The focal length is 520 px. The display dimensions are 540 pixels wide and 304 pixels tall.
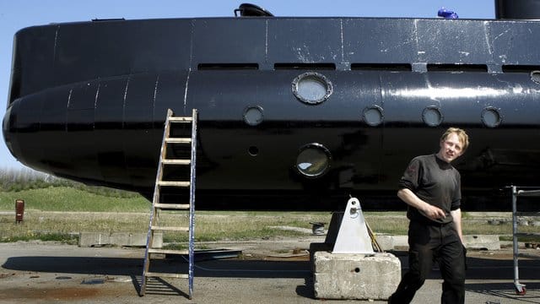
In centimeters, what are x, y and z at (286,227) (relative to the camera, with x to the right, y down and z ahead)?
(76, 350, 2428)

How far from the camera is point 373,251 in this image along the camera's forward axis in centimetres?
677

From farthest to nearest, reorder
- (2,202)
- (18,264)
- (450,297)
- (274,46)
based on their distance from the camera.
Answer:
1. (2,202)
2. (18,264)
3. (274,46)
4. (450,297)

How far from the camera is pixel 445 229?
14.1 ft

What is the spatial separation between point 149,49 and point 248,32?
60.9 inches

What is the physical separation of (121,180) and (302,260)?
15.3 ft

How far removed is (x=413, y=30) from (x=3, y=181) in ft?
185

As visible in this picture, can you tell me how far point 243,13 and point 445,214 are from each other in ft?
17.8

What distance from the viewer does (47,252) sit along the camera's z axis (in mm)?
12219

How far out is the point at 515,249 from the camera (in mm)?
6914

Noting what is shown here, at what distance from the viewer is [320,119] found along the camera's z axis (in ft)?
24.2

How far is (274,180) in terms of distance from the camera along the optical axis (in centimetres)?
774

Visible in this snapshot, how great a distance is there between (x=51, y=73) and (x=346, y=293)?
569cm

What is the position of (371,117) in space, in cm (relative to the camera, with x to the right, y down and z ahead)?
(144, -48, 742)

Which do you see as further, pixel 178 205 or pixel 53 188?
pixel 53 188

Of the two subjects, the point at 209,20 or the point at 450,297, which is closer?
the point at 450,297

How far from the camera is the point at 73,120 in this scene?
7.71 m

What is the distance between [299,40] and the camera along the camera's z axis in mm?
7941

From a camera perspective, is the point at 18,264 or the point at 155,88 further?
the point at 18,264

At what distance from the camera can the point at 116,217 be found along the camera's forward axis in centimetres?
2925

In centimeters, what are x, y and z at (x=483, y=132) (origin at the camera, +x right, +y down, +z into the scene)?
(304, -28, 744)

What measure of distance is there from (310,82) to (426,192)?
140 inches

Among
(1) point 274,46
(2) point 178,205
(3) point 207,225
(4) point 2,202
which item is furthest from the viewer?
(4) point 2,202
